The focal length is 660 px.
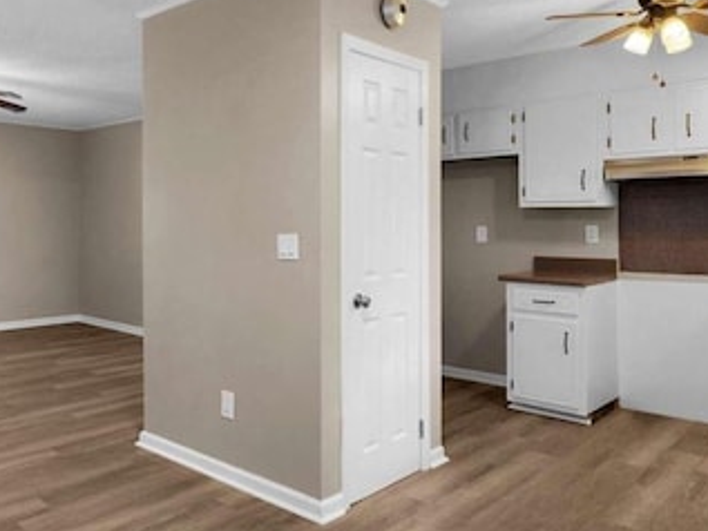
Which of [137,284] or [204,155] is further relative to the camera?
[137,284]

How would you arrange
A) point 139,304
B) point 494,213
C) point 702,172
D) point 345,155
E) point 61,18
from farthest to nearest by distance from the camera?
point 139,304 → point 494,213 → point 702,172 → point 61,18 → point 345,155

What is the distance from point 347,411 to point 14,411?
257cm

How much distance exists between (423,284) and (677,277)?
6.91 ft

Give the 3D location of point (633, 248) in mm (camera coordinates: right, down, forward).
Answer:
(1852, -134, 4959)

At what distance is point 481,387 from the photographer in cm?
538

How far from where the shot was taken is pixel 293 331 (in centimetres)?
302

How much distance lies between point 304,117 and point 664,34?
72.4 inches

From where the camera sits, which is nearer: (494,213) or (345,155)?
(345,155)

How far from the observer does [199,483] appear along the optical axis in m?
3.29

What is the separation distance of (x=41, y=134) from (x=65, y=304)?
2.17m

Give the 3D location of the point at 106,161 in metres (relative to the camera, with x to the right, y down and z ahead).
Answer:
(-3.04, -1.27, 7.64)

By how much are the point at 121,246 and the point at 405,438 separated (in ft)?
16.7

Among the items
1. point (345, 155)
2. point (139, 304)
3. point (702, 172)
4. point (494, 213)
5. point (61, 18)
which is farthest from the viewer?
point (139, 304)

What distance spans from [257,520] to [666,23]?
3012 millimetres

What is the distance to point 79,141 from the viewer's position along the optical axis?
26.2ft

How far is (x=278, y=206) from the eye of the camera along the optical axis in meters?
3.04

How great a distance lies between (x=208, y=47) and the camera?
328 cm

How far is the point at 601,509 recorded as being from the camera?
3.27 metres

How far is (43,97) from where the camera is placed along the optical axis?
5953 mm

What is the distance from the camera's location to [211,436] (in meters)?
3.40

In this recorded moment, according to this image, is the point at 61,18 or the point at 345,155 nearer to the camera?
the point at 345,155

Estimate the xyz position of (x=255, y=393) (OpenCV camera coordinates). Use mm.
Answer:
(-490, 611, 3189)
